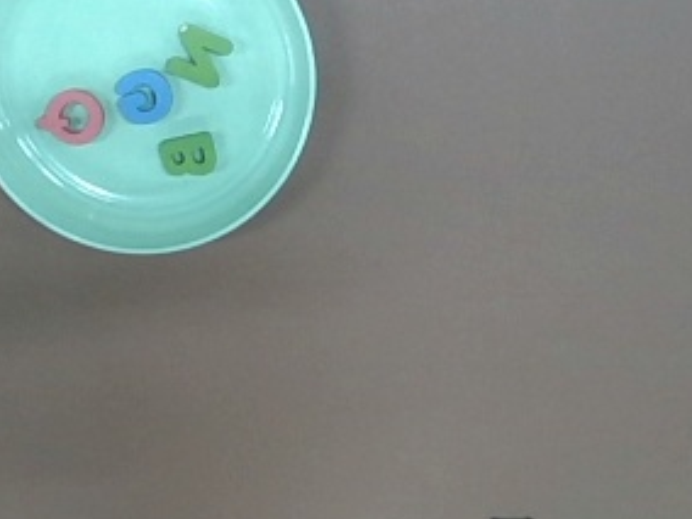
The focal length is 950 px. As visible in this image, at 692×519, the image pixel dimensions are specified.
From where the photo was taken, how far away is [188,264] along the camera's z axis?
570mm

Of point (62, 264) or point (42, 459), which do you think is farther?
point (42, 459)

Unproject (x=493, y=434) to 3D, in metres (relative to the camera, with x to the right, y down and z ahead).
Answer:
(0.092, 0.110, 0.614)

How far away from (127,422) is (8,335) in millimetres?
93

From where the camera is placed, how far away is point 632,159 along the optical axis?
22.31 inches

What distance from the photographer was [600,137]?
562mm

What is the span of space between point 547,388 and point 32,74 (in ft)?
1.202

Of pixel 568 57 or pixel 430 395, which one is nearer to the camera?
pixel 568 57

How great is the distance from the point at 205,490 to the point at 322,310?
0.473ft

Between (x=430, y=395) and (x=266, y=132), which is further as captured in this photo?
(x=430, y=395)

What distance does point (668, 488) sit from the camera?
631 mm

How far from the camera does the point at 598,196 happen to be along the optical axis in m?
0.572

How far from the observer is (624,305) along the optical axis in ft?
1.946

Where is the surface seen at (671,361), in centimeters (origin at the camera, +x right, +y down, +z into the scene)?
(20.1, 6.2, 60.6)

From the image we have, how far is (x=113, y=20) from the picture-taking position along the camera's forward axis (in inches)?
20.53

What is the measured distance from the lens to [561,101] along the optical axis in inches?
21.83

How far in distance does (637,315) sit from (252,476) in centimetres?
26.1
